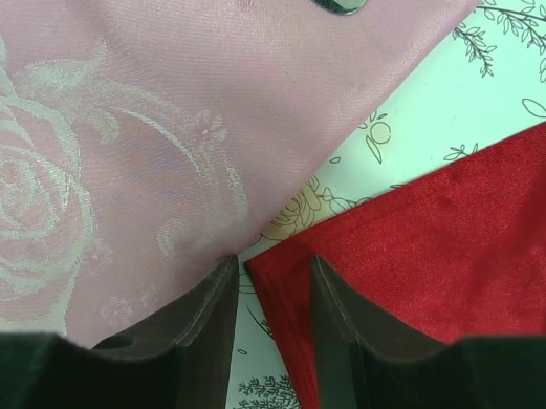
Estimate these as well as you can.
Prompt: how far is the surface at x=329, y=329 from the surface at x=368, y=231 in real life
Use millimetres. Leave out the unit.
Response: 66

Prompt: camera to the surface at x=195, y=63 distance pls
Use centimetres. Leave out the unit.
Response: 14.0

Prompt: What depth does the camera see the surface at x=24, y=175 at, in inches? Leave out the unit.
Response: 5.7

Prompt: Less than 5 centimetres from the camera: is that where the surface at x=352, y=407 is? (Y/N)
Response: N

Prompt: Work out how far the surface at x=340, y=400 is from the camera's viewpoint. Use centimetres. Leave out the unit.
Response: 7.6

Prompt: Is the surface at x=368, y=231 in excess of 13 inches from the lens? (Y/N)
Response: N

